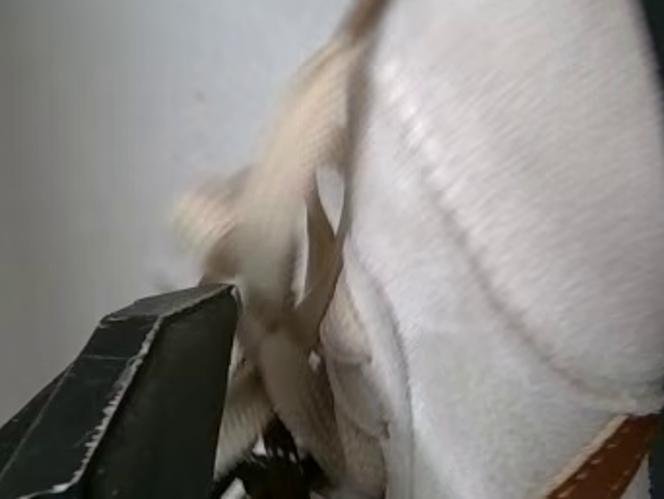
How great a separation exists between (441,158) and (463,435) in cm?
3.2

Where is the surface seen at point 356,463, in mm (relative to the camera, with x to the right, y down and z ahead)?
(4, 29, 103)

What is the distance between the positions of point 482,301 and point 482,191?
1.3 cm

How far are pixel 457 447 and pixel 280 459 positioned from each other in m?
0.028

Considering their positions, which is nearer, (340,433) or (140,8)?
(340,433)

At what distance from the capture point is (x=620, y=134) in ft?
0.240

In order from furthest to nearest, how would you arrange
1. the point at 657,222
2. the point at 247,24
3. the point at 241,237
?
the point at 247,24, the point at 241,237, the point at 657,222

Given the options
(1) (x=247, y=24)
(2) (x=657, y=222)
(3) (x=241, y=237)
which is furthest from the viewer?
(1) (x=247, y=24)

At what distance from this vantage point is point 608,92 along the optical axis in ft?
0.241

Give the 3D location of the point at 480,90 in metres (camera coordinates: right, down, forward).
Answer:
(0.016, -0.017, 0.081)

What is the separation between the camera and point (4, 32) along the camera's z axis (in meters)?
0.191

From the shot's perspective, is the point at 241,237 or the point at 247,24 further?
the point at 247,24

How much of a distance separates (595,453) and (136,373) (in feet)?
0.163

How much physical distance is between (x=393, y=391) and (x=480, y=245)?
2.7cm

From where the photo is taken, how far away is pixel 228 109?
0.572 feet

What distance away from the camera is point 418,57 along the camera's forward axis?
8.6 centimetres

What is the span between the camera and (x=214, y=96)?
175 mm

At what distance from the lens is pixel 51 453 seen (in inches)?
2.49

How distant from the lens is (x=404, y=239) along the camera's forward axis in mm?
90

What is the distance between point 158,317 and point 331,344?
0.031m

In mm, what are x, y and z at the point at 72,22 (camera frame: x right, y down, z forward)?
(-59, -53, 186)

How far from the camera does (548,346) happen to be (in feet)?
0.261

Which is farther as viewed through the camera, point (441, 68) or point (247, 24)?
point (247, 24)
